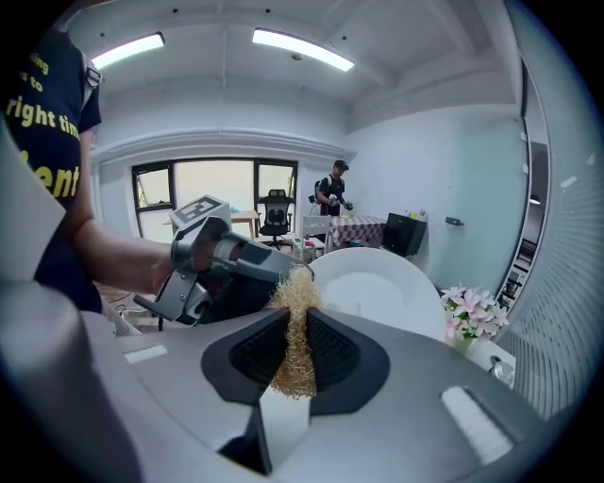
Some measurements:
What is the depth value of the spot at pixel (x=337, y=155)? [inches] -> 115.2 inches
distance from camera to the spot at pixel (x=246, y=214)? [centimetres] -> 223.1 centimetres
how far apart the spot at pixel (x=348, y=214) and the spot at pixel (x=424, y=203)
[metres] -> 1.624 metres
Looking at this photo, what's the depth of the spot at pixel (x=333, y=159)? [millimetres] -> 3070 millimetres
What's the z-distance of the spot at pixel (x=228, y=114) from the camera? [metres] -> 1.889 metres
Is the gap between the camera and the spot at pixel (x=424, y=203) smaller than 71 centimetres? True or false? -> false
